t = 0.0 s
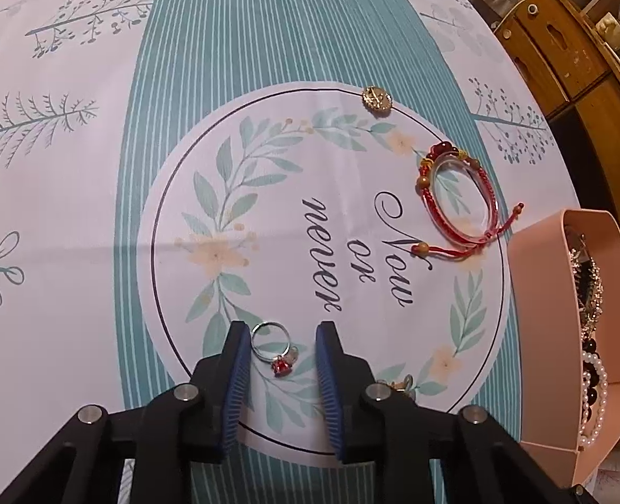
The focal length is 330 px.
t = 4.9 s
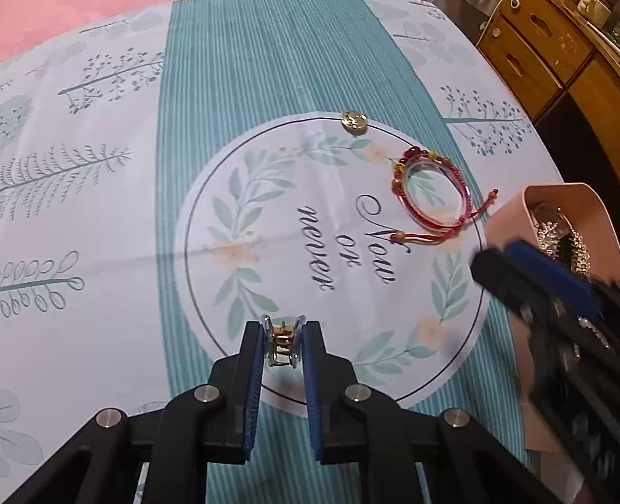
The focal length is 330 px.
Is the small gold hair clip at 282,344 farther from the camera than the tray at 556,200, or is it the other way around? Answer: tray
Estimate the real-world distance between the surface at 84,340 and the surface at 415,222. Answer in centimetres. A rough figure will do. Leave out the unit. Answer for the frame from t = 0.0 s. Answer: 17
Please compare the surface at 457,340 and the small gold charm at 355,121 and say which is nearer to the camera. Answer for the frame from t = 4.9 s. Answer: surface at 457,340
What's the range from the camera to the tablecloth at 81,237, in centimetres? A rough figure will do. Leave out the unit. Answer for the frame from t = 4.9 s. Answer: 17
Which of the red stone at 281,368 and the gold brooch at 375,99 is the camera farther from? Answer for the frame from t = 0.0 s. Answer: gold brooch
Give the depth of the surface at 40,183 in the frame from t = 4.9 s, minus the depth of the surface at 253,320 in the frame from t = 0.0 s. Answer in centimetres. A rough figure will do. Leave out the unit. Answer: 4
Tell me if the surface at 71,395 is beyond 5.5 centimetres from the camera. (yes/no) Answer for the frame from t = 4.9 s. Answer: yes
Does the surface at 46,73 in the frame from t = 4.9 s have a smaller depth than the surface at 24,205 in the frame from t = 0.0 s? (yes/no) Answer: no
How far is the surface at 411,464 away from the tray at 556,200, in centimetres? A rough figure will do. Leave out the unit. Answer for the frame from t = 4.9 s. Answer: 24
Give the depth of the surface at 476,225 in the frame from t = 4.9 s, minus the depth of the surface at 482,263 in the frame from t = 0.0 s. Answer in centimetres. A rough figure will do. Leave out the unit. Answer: 4
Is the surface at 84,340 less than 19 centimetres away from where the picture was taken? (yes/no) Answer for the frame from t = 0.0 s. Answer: yes
